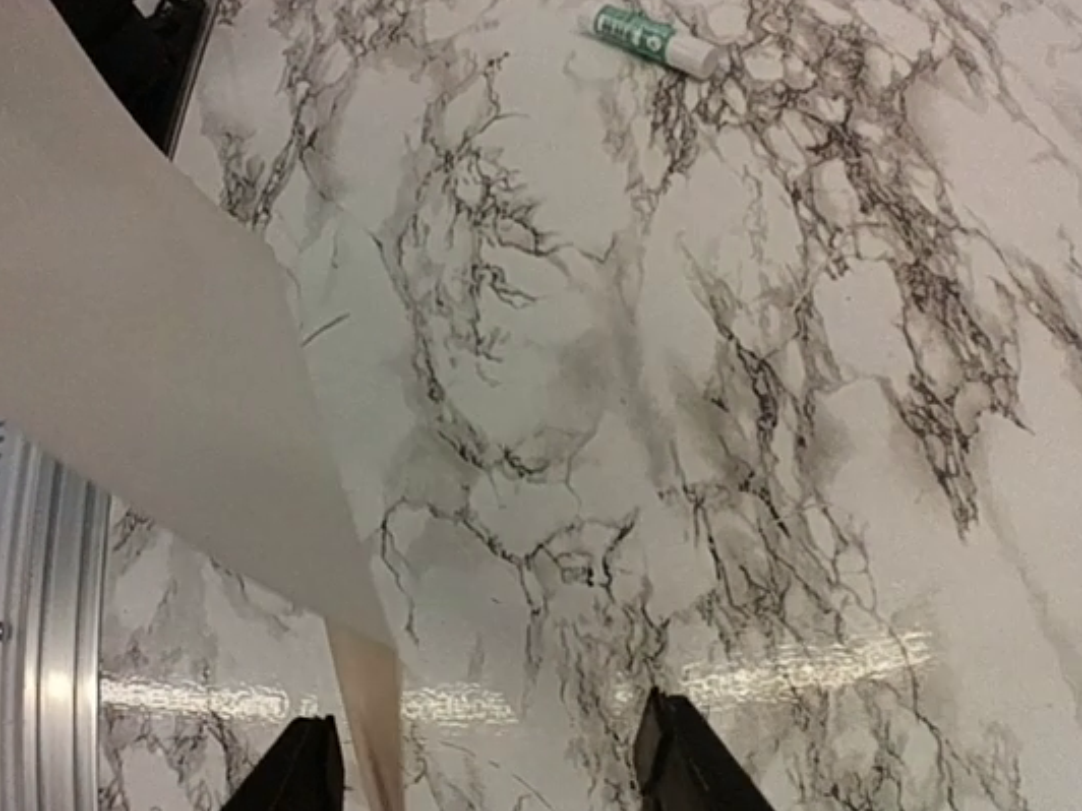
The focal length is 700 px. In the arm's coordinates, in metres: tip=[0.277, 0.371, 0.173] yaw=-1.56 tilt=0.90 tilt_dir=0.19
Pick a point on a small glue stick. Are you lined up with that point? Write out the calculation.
Small glue stick: pixel (611, 23)
Spot straight below the gripper: (568, 714)
Offset right in the picture ≈ 0.054 m
Offset up in the picture ≈ 0.334 m
Picture right, in the arm's axes = (cos(yaw), sin(yaw)) = (cos(-1.56), sin(-1.56)) = (0.011, -1.000)
Picture up, in the arm's axes = (-sin(yaw), cos(yaw)) = (1.000, 0.011)
Move = offset right × picture right + offset up × picture up = 0.054 × (0.011, -1.000) + 0.334 × (1.000, 0.011) = (0.335, -0.050) m
New position = tip + move = (0.277, 0.371) + (0.335, -0.050) = (0.612, 0.321) m
Distance to move = √(0.335² + (-0.050)²) = 0.339 m
Lined up (within 0.02 m)? 0.339 ≥ 0.02, so no
